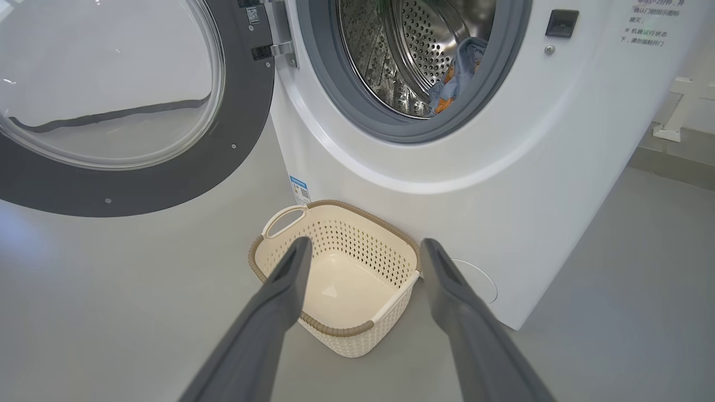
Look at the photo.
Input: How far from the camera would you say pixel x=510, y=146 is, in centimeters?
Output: That's 30.8 centimeters.
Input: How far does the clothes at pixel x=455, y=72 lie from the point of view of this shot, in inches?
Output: It's about 16.6 inches away.
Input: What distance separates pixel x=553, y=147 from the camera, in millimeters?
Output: Roughly 267 millimeters from the viewpoint.
